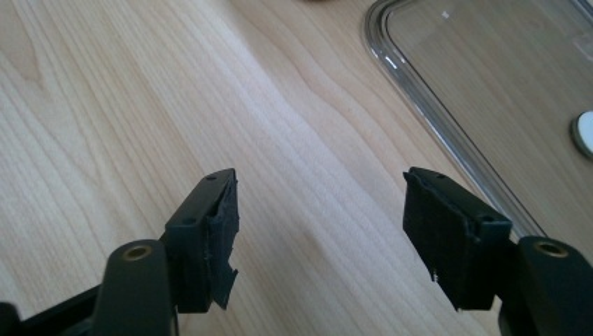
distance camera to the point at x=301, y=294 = 13cm
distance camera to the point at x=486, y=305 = 7cm
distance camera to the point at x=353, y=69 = 17cm
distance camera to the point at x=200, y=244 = 7cm
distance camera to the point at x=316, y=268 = 13cm
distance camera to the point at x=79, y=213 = 12cm
